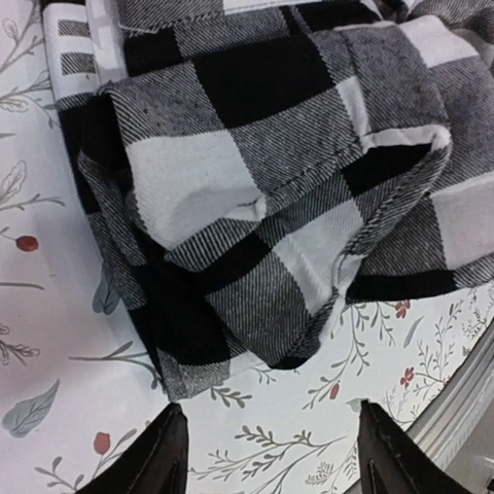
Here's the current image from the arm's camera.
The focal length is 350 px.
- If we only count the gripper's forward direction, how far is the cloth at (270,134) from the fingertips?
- The cloth at (270,134): 3.4 cm.
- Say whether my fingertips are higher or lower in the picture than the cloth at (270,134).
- The fingertips are lower in the picture.
